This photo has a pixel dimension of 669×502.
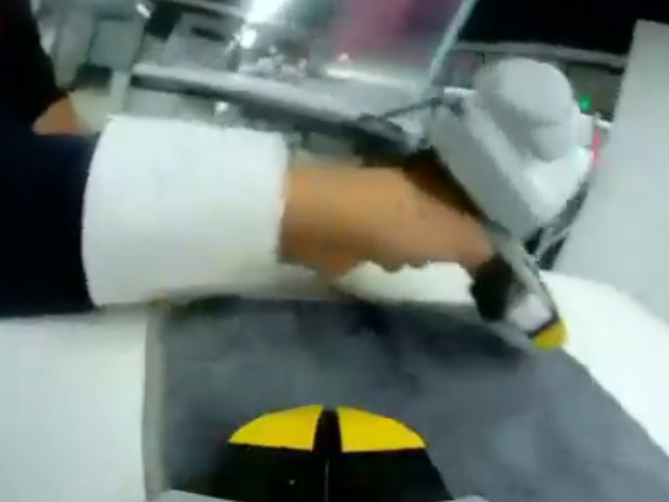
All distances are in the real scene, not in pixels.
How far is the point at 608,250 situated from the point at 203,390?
2.619 m

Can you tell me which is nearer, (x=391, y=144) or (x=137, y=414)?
(x=137, y=414)

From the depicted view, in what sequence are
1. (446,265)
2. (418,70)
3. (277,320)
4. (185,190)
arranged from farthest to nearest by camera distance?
(446,265) > (418,70) > (277,320) > (185,190)

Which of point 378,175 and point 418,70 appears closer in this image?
point 378,175

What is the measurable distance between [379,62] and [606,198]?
7.819 ft

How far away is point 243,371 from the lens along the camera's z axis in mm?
159

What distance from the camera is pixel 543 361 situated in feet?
0.855

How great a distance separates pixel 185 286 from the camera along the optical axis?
0.158m

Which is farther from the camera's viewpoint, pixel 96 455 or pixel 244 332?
pixel 244 332

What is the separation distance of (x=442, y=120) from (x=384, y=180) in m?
0.044

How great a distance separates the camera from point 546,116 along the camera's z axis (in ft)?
0.426

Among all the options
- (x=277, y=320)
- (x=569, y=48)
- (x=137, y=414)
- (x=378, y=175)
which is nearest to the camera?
(x=137, y=414)

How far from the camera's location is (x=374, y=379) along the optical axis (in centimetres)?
18.5

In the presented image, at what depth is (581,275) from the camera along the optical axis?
2104 mm

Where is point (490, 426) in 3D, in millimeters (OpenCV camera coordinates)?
(89, 99, 174)

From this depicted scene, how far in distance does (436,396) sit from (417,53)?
1.021 ft

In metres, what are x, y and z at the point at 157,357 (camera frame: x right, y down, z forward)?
(-0.079, 0.049, 0.145)

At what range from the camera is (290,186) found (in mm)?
162

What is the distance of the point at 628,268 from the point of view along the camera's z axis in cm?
181.1

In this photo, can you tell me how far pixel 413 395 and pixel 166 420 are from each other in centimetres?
12.5

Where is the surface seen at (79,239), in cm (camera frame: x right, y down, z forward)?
(-10.7, -0.4, 12.5)

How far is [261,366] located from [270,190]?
3.29 inches

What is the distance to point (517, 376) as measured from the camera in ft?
0.751
